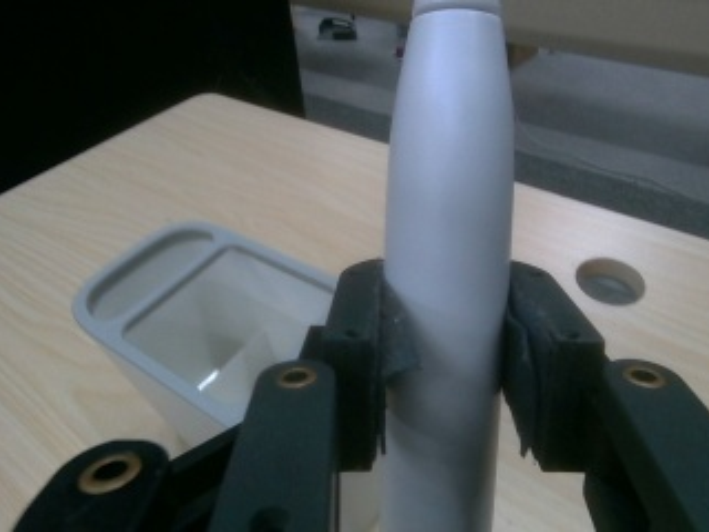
Order the spot at pixel (486, 109) and the spot at pixel (663, 85) by distance to the camera: which is closest? -> spot at pixel (486, 109)
Order the spot at pixel (659, 437) and the spot at pixel (368, 273) by distance to the camera: which is closest? -> spot at pixel (659, 437)
Order the spot at pixel (523, 154) and the spot at pixel (364, 373) by distance to the camera: which is closest? -> spot at pixel (364, 373)
Estimate how far from the lens the spot at pixel (216, 147) is. Give it in centimeters. -> 53.4
If you measured straight from the spot at pixel (663, 85) to the spot at pixel (523, 154) with a ruler, what would you get? Give it in centimeters. -> 79.8
